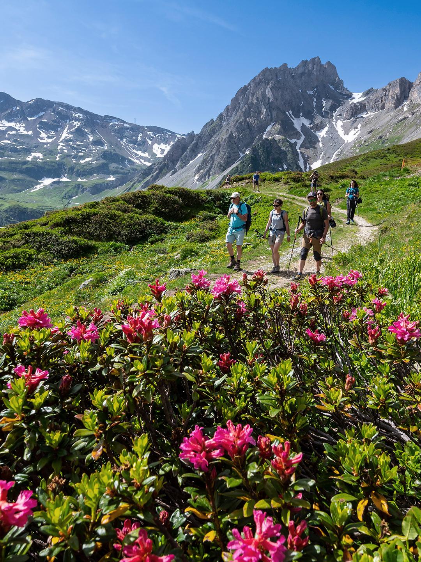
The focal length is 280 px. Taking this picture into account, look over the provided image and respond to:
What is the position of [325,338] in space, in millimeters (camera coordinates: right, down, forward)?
(1176, 585, 2846)

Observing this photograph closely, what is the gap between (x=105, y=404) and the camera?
5.29ft

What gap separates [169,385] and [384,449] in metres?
1.64

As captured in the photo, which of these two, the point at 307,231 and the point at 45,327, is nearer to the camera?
the point at 45,327

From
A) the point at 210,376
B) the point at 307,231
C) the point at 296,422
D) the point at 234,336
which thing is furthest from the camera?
the point at 307,231

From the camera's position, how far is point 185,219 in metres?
23.7

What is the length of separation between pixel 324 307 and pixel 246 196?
2265 cm

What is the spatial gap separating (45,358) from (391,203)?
1996 centimetres

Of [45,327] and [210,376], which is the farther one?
[45,327]

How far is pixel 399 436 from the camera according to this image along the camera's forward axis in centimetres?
190

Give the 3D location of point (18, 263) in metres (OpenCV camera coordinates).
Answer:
(-11.31, -1.04, 16.34)

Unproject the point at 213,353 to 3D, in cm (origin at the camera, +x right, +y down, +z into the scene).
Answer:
(3, 70, 272)

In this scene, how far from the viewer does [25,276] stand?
48.9ft

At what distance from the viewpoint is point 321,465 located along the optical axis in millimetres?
1785

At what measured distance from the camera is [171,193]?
25.7 metres

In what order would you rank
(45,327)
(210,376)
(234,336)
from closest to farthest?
(210,376) < (45,327) < (234,336)

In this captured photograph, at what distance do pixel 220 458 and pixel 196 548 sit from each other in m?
0.50

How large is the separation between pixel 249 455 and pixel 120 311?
2192 millimetres

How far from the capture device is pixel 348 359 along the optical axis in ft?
9.55

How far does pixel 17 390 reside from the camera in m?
1.56

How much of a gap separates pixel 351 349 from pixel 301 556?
2838 mm

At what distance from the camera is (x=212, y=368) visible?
2.18 m
